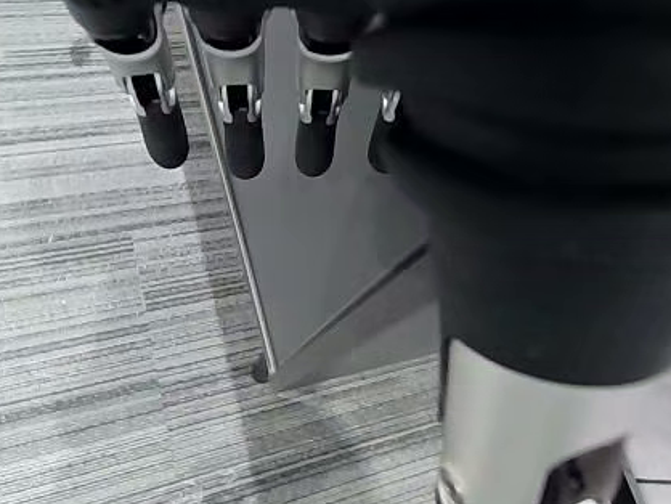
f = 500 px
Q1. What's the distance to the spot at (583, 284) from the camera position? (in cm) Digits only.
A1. 6.2

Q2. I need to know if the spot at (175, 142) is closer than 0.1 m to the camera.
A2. No.

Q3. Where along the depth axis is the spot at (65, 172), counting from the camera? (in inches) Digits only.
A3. 25.7

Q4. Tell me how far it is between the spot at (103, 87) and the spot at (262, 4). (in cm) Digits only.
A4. 74.4

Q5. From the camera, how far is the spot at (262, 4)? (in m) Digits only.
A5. 0.077

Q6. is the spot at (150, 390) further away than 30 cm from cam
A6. Yes.

